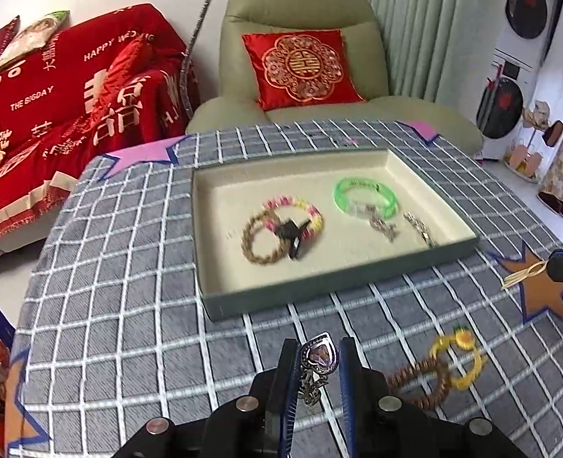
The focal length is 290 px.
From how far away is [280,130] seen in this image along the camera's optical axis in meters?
0.547

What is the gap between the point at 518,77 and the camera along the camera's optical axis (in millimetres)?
1360

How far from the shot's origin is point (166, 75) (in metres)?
0.915

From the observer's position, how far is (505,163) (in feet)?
6.061

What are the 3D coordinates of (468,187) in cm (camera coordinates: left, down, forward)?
(-30.5, -7.9, 41.6)

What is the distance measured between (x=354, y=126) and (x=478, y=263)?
1.288ft

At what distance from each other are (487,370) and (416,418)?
199 mm

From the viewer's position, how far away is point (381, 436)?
0.190 ft

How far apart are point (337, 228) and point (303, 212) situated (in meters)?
0.044

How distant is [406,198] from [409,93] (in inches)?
44.82

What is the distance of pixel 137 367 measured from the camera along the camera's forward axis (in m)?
0.198

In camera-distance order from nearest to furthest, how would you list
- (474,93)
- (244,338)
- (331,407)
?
(331,407)
(244,338)
(474,93)

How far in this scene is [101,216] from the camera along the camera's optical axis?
0.350 meters

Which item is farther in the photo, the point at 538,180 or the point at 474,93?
the point at 538,180

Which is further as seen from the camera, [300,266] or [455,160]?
[455,160]

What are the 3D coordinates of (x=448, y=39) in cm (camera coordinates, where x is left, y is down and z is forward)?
(-64.2, -82.8, 90.0)

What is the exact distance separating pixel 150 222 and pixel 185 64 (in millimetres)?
679

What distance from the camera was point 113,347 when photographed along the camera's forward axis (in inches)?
8.22

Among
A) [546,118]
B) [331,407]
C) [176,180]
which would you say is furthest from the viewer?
[546,118]

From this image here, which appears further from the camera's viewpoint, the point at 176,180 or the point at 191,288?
the point at 176,180

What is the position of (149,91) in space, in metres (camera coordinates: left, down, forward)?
(0.406, -0.424, 0.762)

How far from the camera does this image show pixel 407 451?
4.8cm

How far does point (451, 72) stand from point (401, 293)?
117.8 cm
